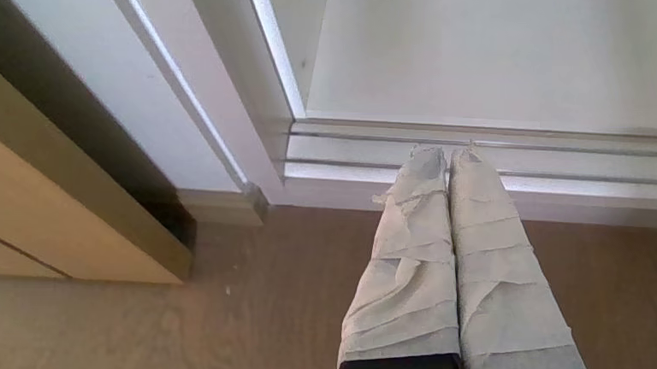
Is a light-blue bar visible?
no

Which is farther away in this picture, the point at 168,73 or the point at 98,330?
the point at 98,330

Camera-to-point at 288,289 range?
around 69.4cm

Compute the depth of the floor track at 611,170 in camera coordinates. If it isn't there, say "missing".
around 63.9cm

